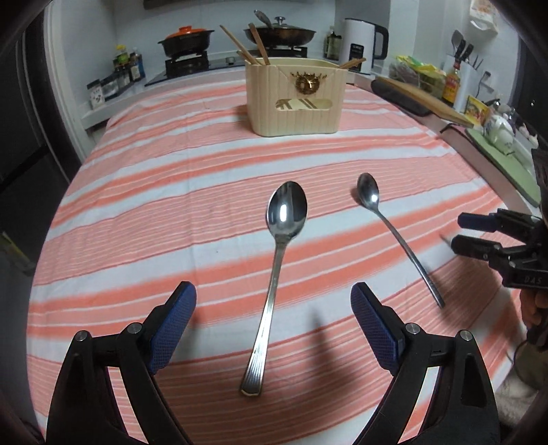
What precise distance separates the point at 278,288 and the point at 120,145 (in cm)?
42.4

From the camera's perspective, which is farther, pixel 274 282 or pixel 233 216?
pixel 233 216

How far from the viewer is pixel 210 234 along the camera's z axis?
19.9 centimetres

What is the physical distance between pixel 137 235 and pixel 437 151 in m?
0.539

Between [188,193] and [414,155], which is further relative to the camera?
[414,155]

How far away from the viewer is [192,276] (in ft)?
0.558

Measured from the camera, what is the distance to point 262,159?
27.6cm

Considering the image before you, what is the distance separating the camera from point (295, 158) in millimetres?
279

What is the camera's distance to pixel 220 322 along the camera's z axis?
0.146 meters

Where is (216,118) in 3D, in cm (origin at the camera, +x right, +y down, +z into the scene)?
(-11.0, -21.3, 37.1)

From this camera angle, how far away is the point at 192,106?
433 mm

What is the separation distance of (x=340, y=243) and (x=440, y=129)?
457 millimetres

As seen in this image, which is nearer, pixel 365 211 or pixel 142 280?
pixel 142 280

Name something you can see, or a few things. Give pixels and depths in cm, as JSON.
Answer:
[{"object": "stove", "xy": [186, 65], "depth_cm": 60.9}, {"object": "worktop", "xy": [144, 191], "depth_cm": 23.9}, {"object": "slimmer spoon", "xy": [394, 232], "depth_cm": 19.9}, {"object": "utensil holder", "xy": [296, 97], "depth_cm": 27.4}, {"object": "larger spoon", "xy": [274, 270], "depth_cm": 17.6}]

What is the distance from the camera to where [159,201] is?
22.7 centimetres

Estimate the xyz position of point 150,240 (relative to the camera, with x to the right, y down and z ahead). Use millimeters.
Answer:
(-125, 15, 192)

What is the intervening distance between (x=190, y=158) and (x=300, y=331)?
10.46 inches

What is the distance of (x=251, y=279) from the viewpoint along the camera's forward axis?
17.0 centimetres
